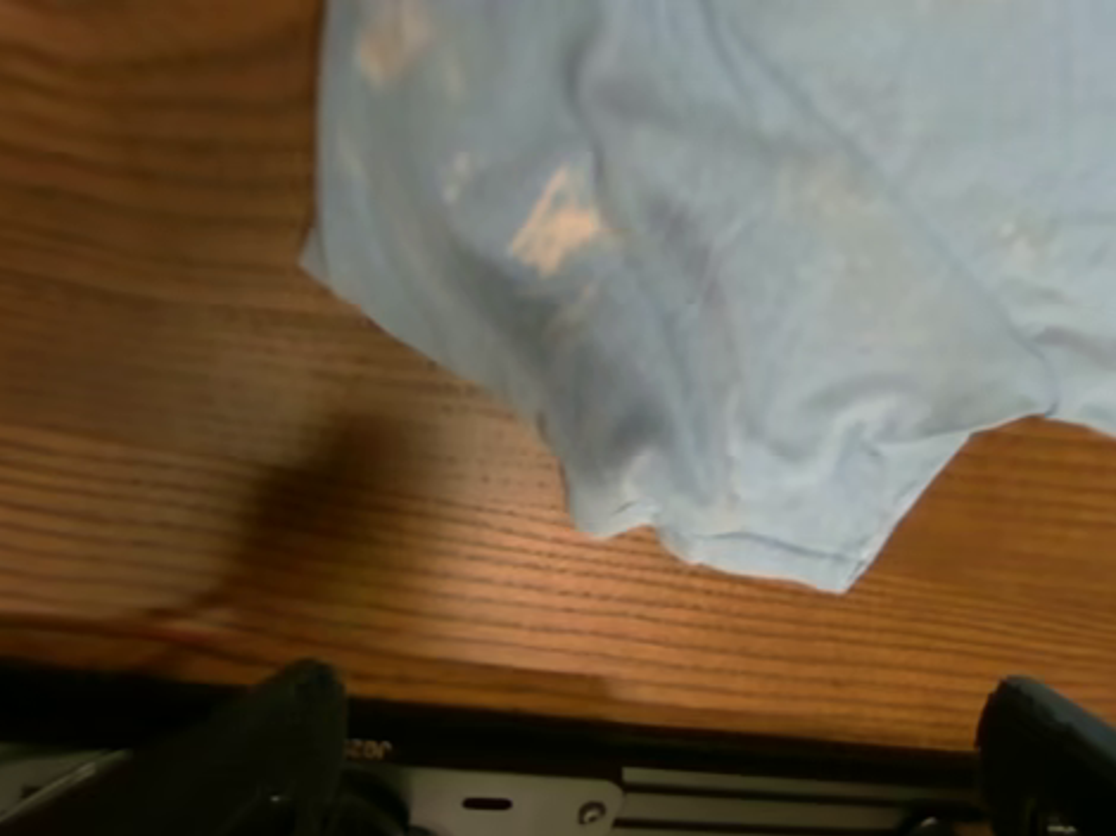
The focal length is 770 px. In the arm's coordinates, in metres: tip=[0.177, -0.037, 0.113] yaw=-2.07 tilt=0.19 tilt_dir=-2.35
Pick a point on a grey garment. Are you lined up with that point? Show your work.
Grey garment: pixel (794, 236)
Going straight down, the gripper lands at: (577, 328)
Gap right in the image ~ 0.057 m
Gap up in the image ~ 0.022 m
Image right, in the arm's axes = (cos(yaw), sin(yaw)) = (cos(-2.07), sin(-2.07)) = (-0.479, -0.878)
Image up, in the arm's axes = (-sin(yaw), cos(yaw)) = (0.878, -0.479)
Move = gap right * image right + gap up * image up = 0.057 * (-0.479, -0.878) + 0.022 * (0.878, -0.479) = (-0.008, -0.061) m
New position = tip + move = (0.177, -0.037) + (-0.008, -0.061) = (0.169, -0.098) m
Distance to move = sqrt((-0.008)**2 + (-0.061)**2) = 0.062 m
Lined up (within 0.02 m)? 0.062 >= 0.02, so no
